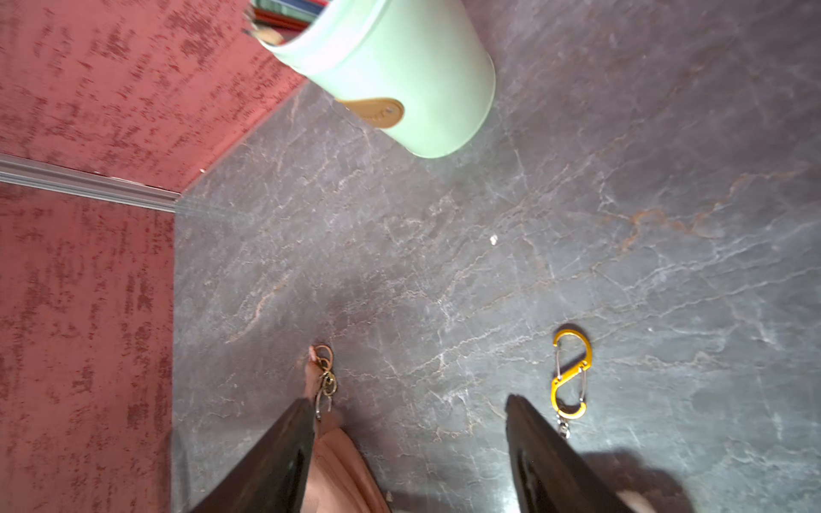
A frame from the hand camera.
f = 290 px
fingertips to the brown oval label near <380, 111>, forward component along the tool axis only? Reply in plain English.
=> The brown oval label near <380, 111> lies ahead of the gripper tips, along the gripper axis, by 15.8 centimeters.
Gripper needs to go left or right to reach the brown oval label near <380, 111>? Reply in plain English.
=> To reach the brown oval label near <380, 111>, the hand has to go left.
